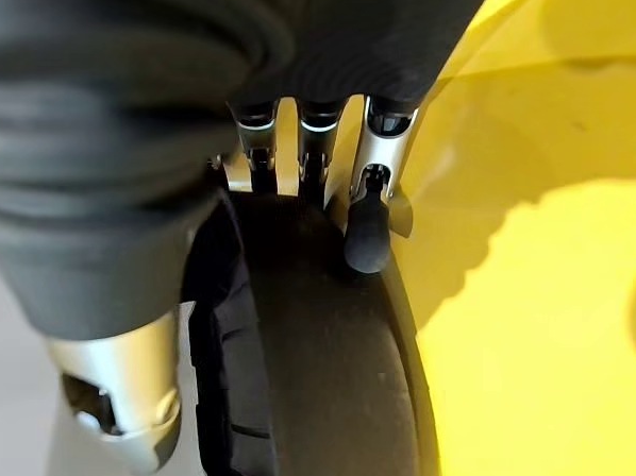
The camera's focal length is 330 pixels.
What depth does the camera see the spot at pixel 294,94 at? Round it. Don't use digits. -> nine centimetres
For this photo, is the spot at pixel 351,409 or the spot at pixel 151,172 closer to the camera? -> the spot at pixel 151,172
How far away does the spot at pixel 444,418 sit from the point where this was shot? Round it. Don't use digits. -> thirteen centimetres
